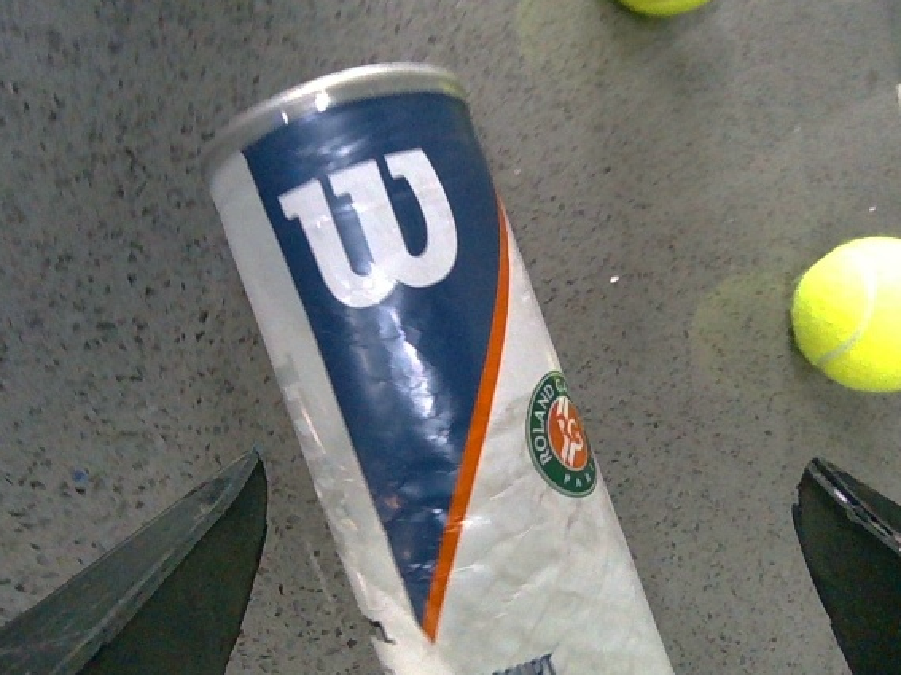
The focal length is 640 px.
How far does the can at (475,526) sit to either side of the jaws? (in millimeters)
left: 7
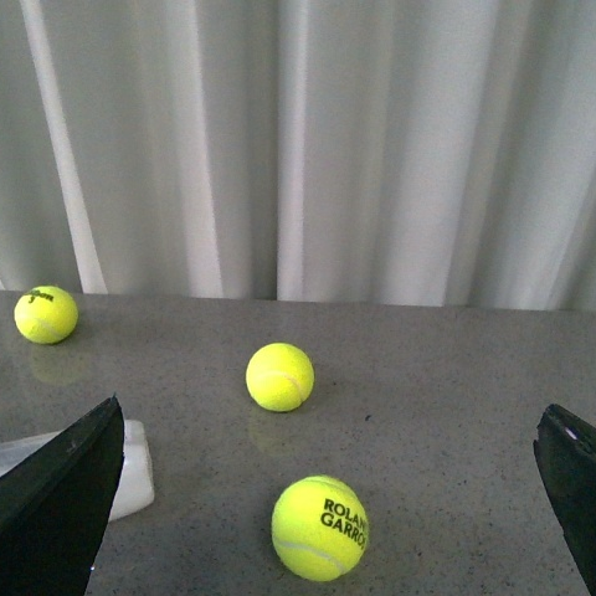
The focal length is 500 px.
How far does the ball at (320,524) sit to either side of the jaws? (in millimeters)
right: 18
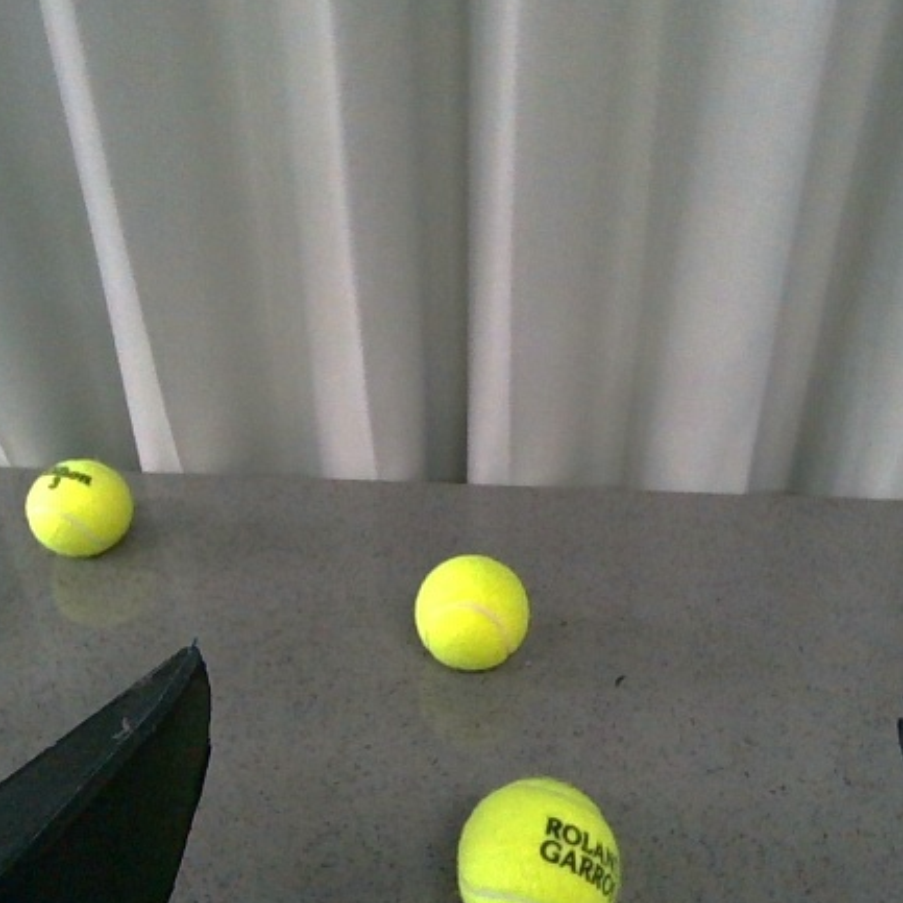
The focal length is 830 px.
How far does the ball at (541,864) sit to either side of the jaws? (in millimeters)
right: 17
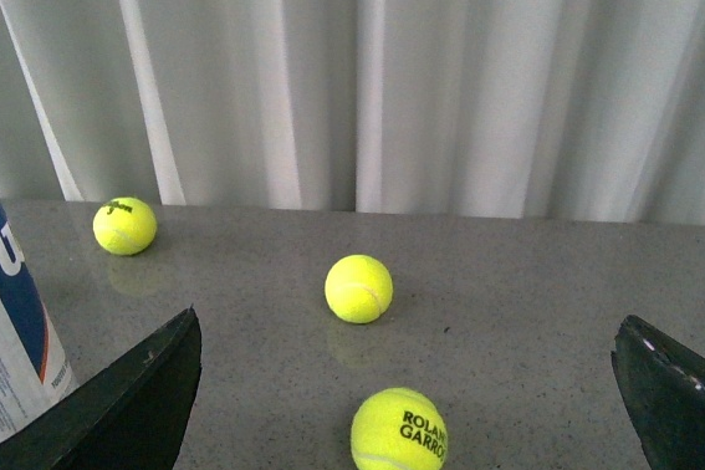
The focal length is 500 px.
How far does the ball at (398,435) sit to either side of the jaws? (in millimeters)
right: 18
